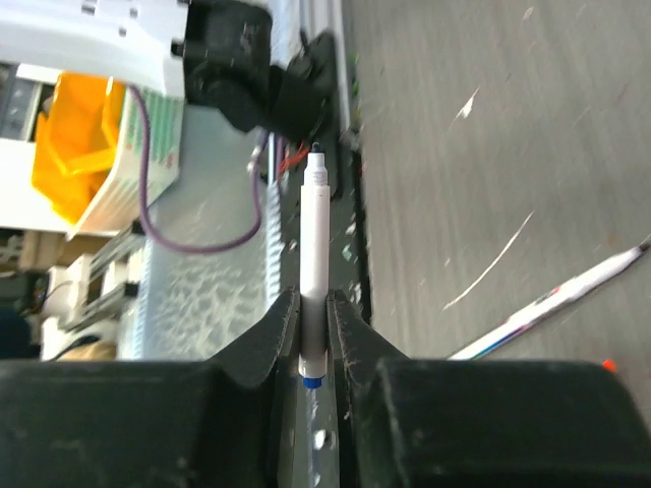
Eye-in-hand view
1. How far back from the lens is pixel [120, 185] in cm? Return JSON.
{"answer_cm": 62.4}
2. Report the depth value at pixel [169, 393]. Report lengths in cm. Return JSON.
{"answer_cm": 3.2}
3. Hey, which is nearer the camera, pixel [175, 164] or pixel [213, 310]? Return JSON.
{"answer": "pixel [213, 310]"}
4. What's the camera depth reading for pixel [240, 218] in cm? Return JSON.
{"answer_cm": 49.0}
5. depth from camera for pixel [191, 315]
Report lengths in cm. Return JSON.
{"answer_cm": 53.0}
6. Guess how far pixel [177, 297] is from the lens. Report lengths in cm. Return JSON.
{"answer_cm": 57.4}
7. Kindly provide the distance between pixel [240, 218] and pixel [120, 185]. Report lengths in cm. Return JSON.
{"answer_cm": 26.2}
